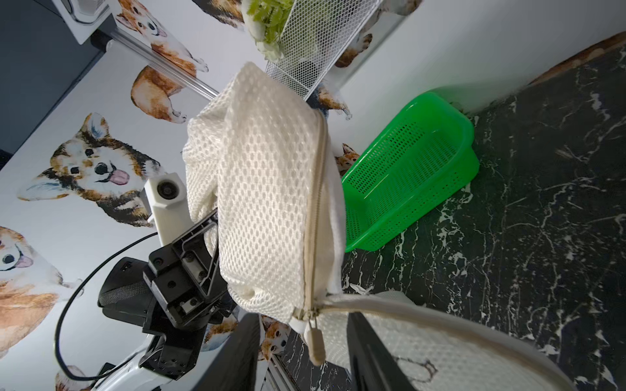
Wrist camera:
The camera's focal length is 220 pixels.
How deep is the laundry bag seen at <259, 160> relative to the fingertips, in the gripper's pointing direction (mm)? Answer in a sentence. The forward distance from the fingertips along the approach axis to the laundry bag seen at <259, 160> is 47mm.
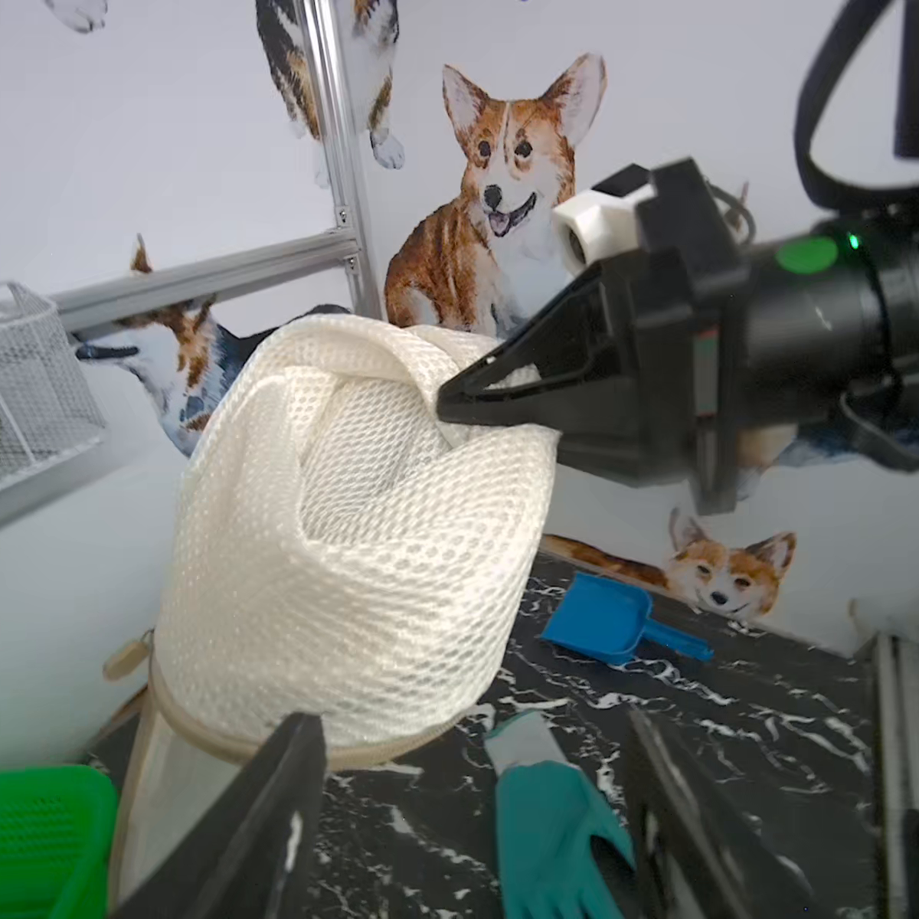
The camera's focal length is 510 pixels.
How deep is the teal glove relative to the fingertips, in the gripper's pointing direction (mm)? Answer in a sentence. The forward distance from the fingertips along the approach axis to the teal glove is 210mm.
